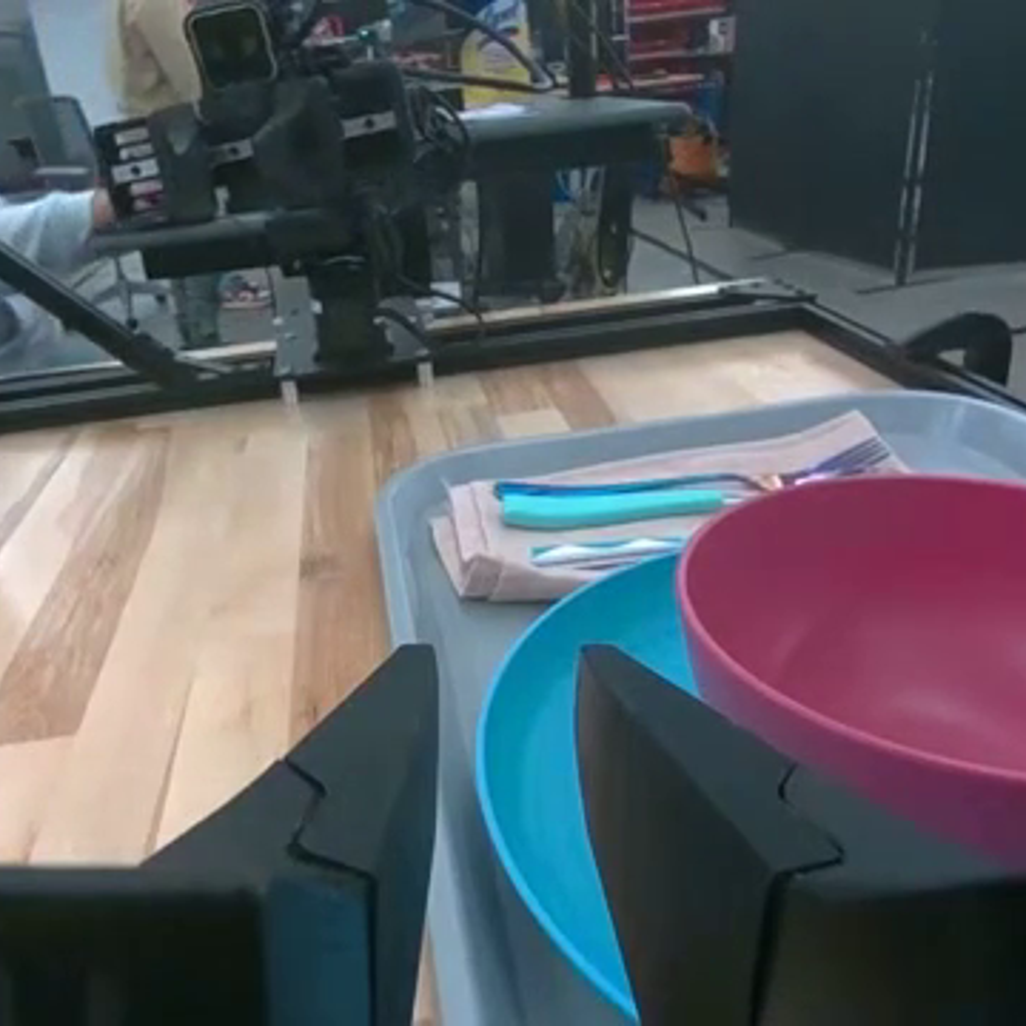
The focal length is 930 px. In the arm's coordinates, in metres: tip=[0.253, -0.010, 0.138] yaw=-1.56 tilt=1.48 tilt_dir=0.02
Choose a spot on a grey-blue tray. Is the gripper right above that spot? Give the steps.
Grey-blue tray: at (511, 984)
Spot straight below the gripper: below the image
Offset right in the image ≈ 0.004 m
Offset up in the image ≈ 0.074 m
Image right, in the arm's axes = (cos(yaw), sin(yaw)) = (cos(-1.56), sin(-1.56)) = (0.011, -1.000)
Image up, in the arm's axes = (-sin(yaw), cos(yaw)) = (1.000, 0.011)
Move = offset right · image right + offset up · image up = 0.004 · (0.011, -1.000) + 0.074 · (1.000, 0.011) = (0.074, -0.003) m
Goal = tip + move = (0.253, -0.010) + (0.074, -0.003) = (0.327, -0.013) m
Distance to move = √(0.074² + (-0.003)²) = 0.074 m
Lined up (within 0.02 m)? 0.074 ≥ 0.02, so no
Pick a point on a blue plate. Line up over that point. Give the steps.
Blue plate: at (619, 614)
Spot straight below the gripper: below the image
Offset right in the image ≈ 0.058 m
Offset up in the image ≈ 0.217 m
Image right, in the arm's axes = (cos(yaw), sin(yaw)) = (cos(-1.56), sin(-1.56)) = (0.011, -1.000)
Image up, in the arm's axes = (-sin(yaw), cos(yaw)) = (1.000, 0.011)
Move = offset right · image right + offset up · image up = 0.058 · (0.011, -1.000) + 0.217 · (1.000, 0.011) = (0.218, -0.056) m
Goal = tip + move = (0.253, -0.010) + (0.218, -0.056) = (0.471, -0.066) m
Distance to move = √(0.218² + (-0.056)²) = 0.225 m
Lined up before moving (within 0.02 m)? 0.225 ≥ 0.02, so no
